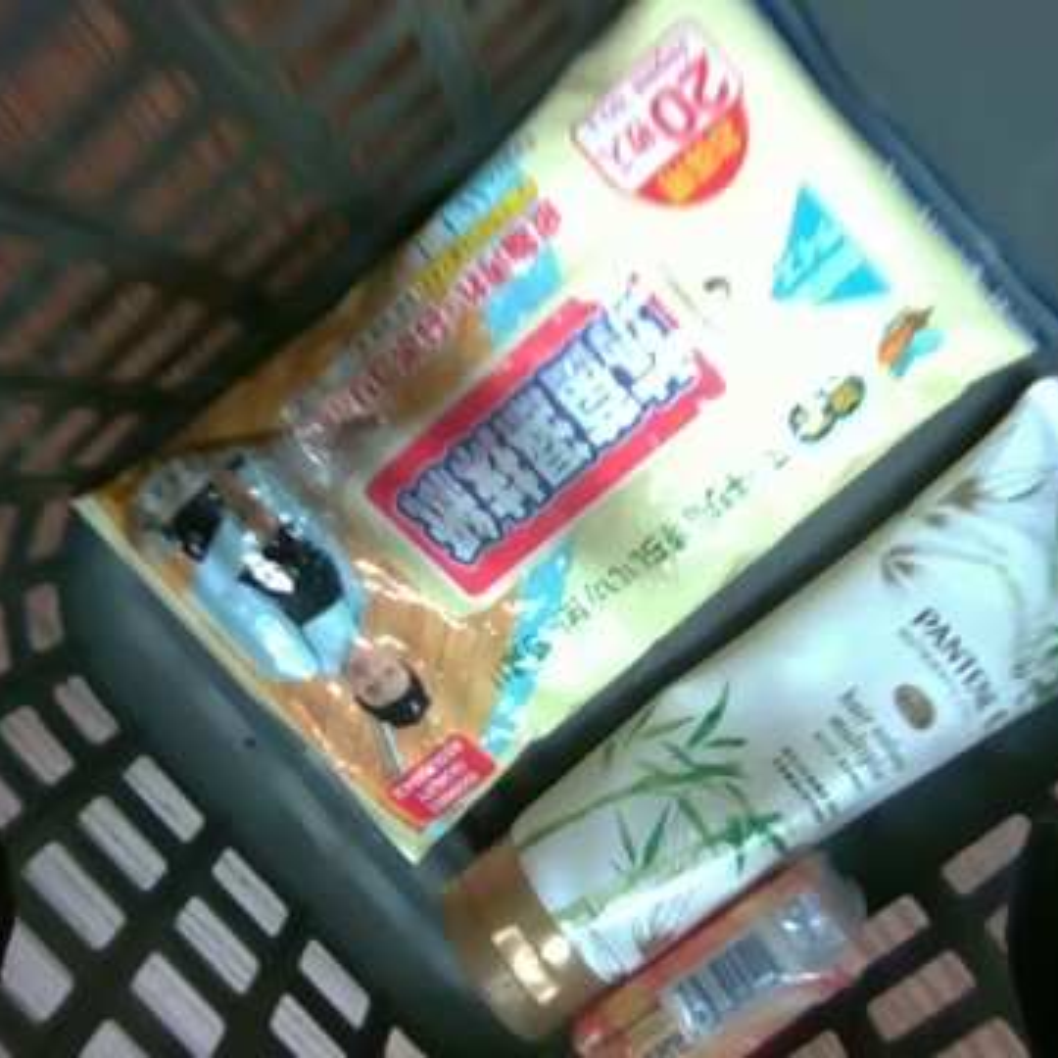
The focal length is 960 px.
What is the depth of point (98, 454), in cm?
25.1
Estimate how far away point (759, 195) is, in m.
0.227
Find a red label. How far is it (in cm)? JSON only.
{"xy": [448, 774], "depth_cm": 26.3}
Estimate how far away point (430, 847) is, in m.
0.285
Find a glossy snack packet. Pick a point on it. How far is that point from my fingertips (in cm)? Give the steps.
Where the fingertips would meet: pixel (485, 870), depth ≈ 9.5 cm
Glossy snack packet: pixel (683, 312), depth ≈ 23.1 cm
Ahead = object depth - fingertip depth = 23.1 - 9.5 = 13.6 cm
Right of the fingertips ≈ 4.6 cm
Down from the fingertips ≈ -8.7 cm
Total distance = √(ahead² + right² + down²) = √(13.6² + 4.6² + (-8.7)²) = 16.8 cm
